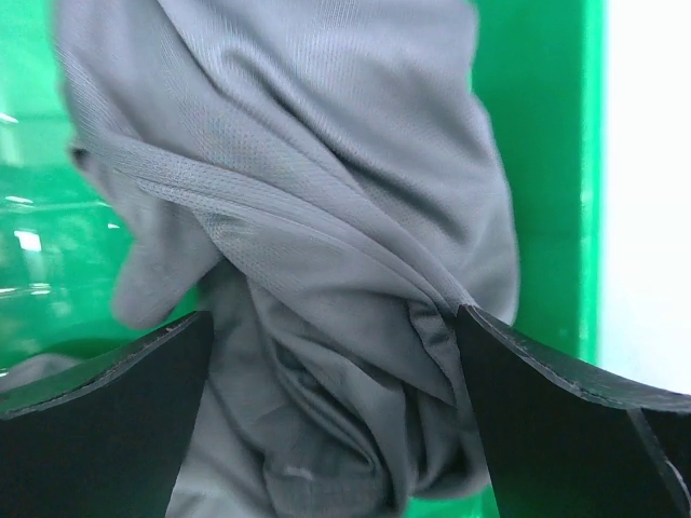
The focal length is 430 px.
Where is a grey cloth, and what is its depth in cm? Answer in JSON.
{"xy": [294, 157], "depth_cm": 12.4}
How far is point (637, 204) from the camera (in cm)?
20.2
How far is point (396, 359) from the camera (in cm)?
13.8
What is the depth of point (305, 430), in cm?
14.9
